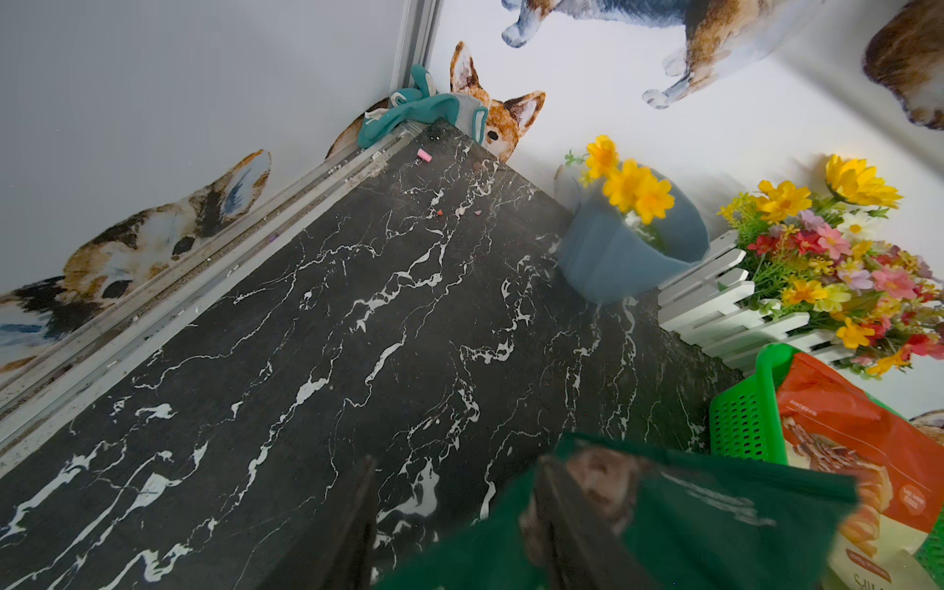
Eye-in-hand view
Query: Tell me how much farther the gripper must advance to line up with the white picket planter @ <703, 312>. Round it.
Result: Close to 0.29 meters.
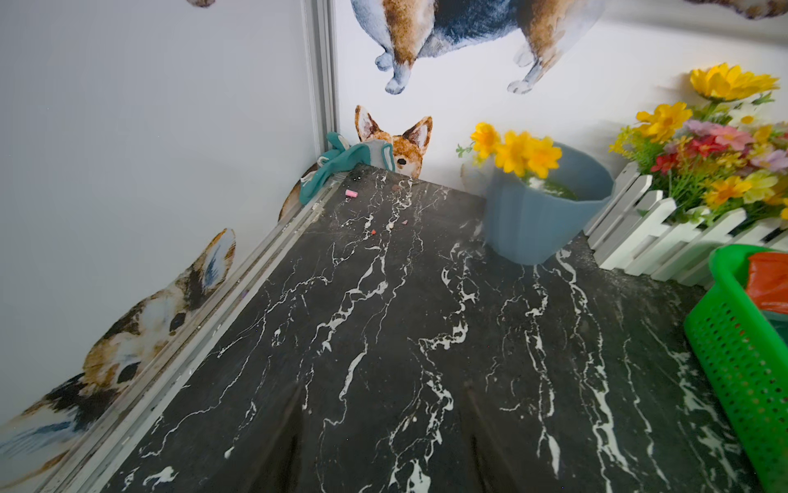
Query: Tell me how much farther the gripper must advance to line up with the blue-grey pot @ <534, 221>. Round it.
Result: Close to 0.24 meters.
